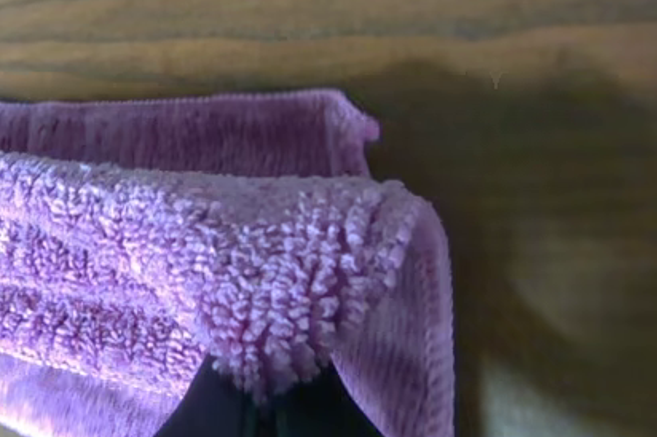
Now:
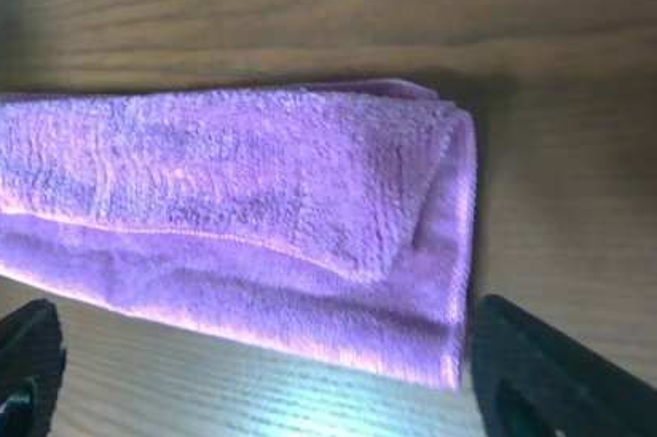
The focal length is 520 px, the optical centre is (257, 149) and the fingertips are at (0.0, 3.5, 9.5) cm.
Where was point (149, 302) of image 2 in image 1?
[12, 415]
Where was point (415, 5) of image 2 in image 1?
out of view
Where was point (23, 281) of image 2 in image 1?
out of view
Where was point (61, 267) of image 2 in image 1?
out of view
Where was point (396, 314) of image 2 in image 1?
out of view
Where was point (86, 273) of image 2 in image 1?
out of view
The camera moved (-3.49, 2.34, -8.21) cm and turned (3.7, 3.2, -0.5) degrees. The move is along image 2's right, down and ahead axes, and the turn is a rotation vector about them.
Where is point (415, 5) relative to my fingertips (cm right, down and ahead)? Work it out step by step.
Same point in image 1: out of view, so can't triangulate
Estimated depth ≈ 21.5 cm
Right of the camera = (x − centre x) × depth / focal length = (415 − 257) × 21.5 / 520 = 6.5 cm
Down from the camera = (y − centre y) × depth / focal length = (5 − 149) × 21.5 / 520 = -6.0 cm
From the fingertips = (right, down, depth) − fingertips = (6.5, -6.0, 21.5) − (0.0, 3.5, 9.5) = (6.5, -9.5, 12.0) cm
Between the fingers? no
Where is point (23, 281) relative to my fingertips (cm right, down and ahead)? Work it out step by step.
Same point in image 1: out of view, so can't triangulate
Estimated depth ≈ 28.4 cm
Right of the camera ≈ -12.9 cm
Down from the camera ≈ 7.3 cm
From the fingertips = (right, down, depth) − fingertips = (-12.9, 7.3, 28.4) − (0.0, 3.5, 9.5) = (-12.9, 3.8, 18.9) cm
Between the fingers? no
